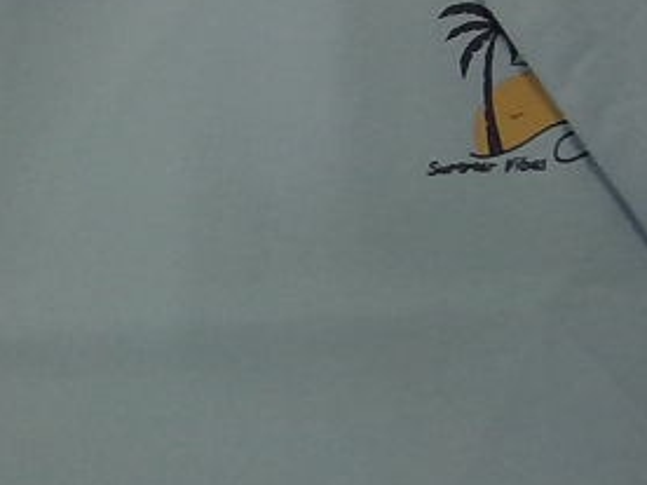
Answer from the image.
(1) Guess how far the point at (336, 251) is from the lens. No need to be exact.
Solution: 0.37 m
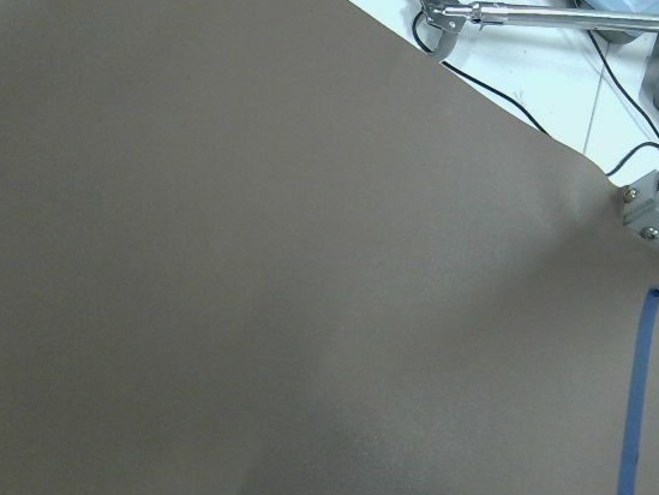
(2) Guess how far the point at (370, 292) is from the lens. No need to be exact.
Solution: 0.25 m
